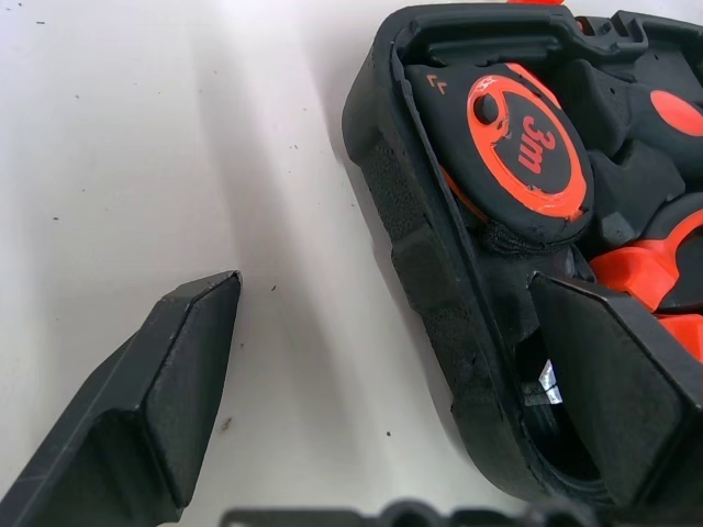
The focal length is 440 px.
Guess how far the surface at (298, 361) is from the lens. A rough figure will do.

0.10 m.

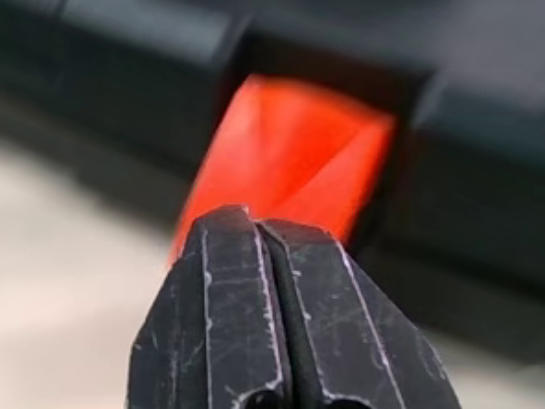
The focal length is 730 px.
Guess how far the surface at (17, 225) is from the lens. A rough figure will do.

0.19 m.

